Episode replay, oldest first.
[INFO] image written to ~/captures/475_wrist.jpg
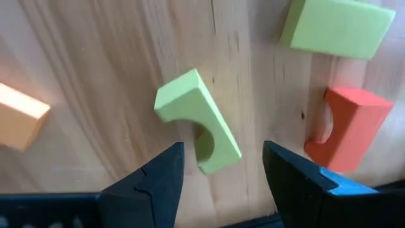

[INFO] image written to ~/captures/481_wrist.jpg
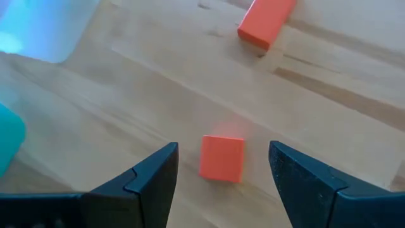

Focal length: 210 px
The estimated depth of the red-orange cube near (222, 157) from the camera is 147 mm.
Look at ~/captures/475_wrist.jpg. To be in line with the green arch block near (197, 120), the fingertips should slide 15 mm to the left.
